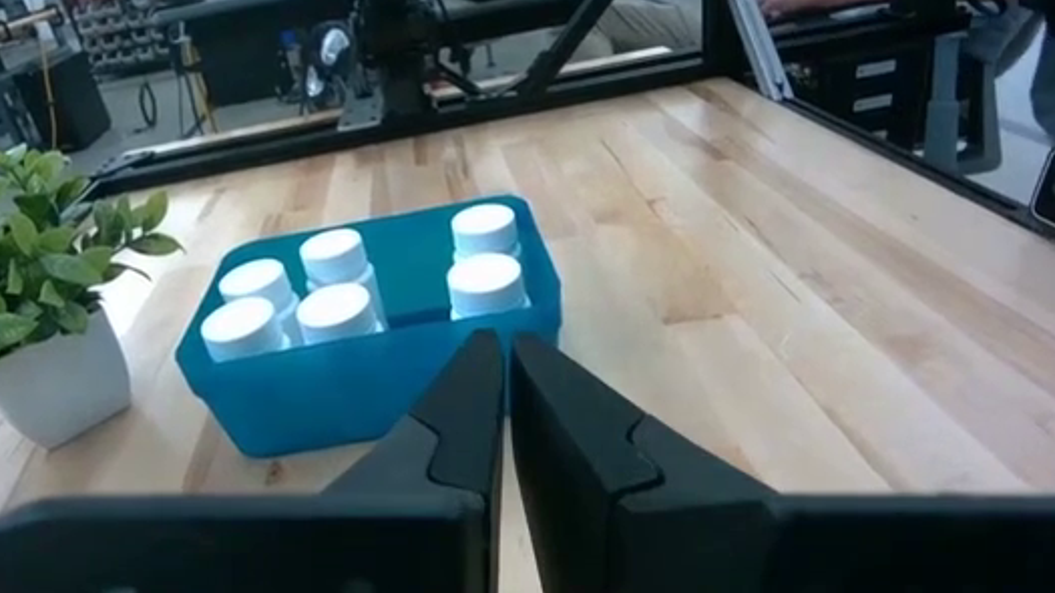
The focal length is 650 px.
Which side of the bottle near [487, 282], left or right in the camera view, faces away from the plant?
right
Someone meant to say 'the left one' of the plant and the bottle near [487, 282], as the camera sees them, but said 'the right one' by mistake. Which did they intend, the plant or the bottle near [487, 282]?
the plant
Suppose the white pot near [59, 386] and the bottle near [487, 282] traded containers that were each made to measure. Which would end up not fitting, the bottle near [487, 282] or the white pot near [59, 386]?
the white pot
